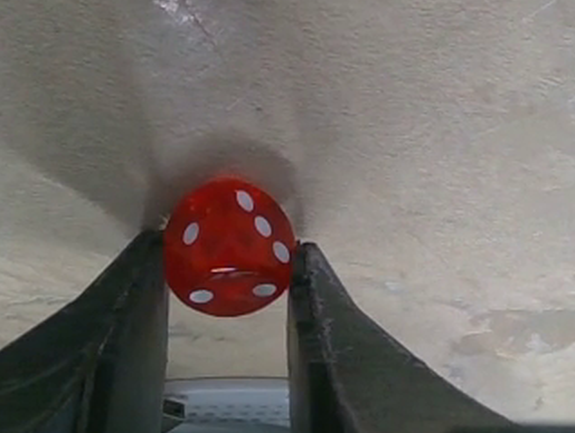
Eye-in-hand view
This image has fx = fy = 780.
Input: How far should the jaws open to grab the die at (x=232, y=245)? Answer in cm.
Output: 2.3
